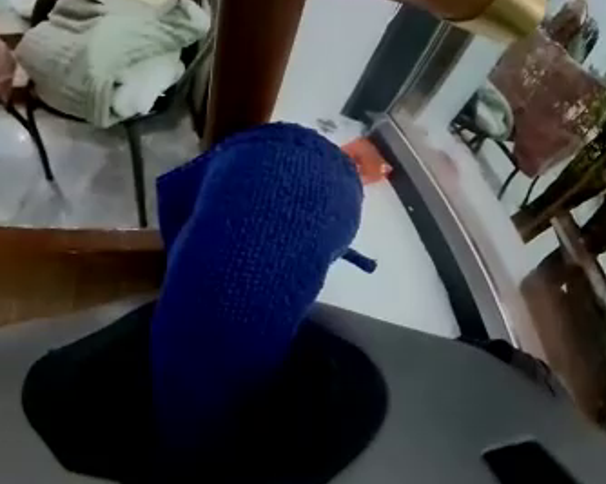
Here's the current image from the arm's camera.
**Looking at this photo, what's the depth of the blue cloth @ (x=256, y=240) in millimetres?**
about 69 millimetres

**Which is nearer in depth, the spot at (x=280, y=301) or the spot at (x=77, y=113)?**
the spot at (x=280, y=301)

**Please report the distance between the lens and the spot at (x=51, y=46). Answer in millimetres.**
about 283 millimetres

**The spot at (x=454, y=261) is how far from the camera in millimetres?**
about 543 millimetres

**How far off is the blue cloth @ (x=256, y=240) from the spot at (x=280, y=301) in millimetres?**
about 18 millimetres

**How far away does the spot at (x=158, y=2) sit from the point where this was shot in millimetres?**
about 374 millimetres

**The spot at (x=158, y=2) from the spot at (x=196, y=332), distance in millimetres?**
about 657 millimetres

